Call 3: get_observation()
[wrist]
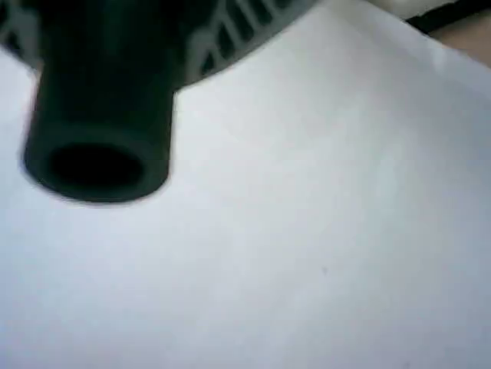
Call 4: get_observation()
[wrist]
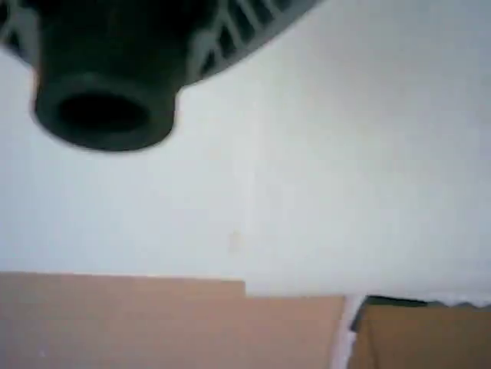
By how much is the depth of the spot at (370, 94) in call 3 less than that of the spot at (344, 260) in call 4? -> 9.7 centimeters
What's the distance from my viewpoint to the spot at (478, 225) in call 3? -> ~23.1 centimeters
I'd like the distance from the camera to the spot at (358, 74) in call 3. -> ~19.7 centimeters
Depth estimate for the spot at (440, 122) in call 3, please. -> ~20.7 centimeters
